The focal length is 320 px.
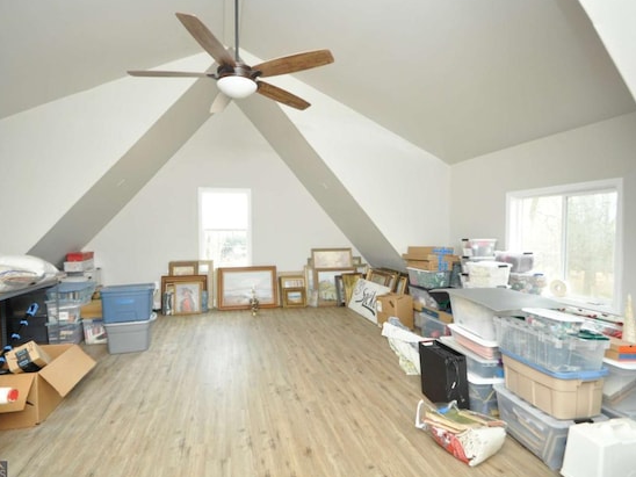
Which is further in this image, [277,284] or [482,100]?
[277,284]

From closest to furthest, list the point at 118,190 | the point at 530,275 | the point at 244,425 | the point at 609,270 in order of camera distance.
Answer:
the point at 244,425
the point at 609,270
the point at 530,275
the point at 118,190

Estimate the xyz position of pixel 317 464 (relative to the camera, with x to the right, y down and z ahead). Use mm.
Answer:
(-6, 1247, 1756)

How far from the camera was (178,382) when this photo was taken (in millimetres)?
2683

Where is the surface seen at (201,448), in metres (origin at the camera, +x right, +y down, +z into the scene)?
(-0.70, 1.25, 1.87)

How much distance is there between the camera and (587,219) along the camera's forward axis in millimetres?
2825

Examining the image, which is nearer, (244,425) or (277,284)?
(244,425)

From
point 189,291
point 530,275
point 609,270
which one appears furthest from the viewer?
point 189,291

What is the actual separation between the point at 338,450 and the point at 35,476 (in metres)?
1.62

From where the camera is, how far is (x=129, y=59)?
303cm

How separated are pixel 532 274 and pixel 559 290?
0.83 feet

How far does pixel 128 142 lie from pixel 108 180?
570 millimetres

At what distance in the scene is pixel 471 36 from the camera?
88.5 inches

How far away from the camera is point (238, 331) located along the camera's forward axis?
406 cm

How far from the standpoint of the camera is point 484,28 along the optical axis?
2145 mm

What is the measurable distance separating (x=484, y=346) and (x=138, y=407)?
2512mm

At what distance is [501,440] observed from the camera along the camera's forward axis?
186cm

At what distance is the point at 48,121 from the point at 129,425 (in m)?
2.97

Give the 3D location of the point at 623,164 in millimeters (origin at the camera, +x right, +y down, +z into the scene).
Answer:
(2250, -549, 2435)

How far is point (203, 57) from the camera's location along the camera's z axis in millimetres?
3575

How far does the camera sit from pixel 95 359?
3130 millimetres

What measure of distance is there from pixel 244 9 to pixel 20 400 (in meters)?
3.50
